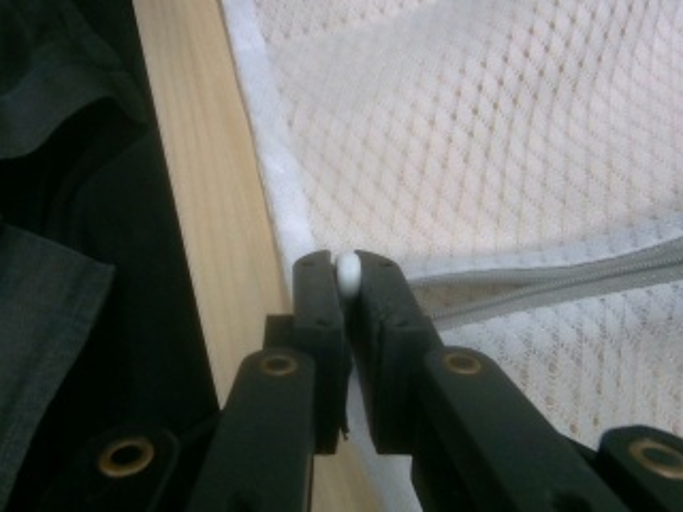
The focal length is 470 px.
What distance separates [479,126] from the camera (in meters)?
0.151

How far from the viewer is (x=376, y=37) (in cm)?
16.3

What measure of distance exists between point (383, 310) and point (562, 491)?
3.6cm

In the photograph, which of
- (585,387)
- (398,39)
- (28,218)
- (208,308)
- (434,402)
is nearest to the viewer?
(434,402)

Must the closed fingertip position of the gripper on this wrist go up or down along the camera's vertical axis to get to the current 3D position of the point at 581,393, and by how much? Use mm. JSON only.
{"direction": "down", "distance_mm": 25}

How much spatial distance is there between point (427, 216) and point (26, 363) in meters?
0.162

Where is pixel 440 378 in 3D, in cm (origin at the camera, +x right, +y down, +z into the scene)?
(1.3, 1.7, 6.5)

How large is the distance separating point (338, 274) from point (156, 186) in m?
0.133

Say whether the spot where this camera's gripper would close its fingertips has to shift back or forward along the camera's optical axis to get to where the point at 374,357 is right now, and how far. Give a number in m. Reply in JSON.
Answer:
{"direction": "back", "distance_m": 0.038}

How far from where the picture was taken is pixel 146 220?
0.624ft

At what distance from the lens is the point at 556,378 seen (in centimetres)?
11.2

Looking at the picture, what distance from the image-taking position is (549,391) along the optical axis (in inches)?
4.37

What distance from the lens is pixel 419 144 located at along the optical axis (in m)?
0.150

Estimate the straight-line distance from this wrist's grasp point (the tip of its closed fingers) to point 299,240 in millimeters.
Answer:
34

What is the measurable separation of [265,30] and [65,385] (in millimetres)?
161

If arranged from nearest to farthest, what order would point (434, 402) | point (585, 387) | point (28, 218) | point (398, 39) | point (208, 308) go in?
point (434, 402) → point (585, 387) → point (208, 308) → point (398, 39) → point (28, 218)

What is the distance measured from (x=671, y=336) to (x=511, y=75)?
0.295ft

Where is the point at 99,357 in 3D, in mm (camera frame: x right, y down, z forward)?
(-101, 42, 184)

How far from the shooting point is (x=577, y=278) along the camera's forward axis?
0.136 meters

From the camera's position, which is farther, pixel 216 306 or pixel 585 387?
pixel 216 306

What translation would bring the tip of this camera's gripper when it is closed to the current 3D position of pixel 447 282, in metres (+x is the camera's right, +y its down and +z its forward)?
(0.031, 0.001, 0.018)

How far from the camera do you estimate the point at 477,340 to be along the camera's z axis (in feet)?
0.381

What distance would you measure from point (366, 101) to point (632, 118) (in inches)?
3.25

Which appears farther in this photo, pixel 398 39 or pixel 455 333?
pixel 398 39

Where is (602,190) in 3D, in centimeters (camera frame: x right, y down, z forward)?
(7.7, -1.9, 14.5)

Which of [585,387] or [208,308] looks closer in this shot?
[585,387]

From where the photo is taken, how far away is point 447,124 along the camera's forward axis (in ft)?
0.498
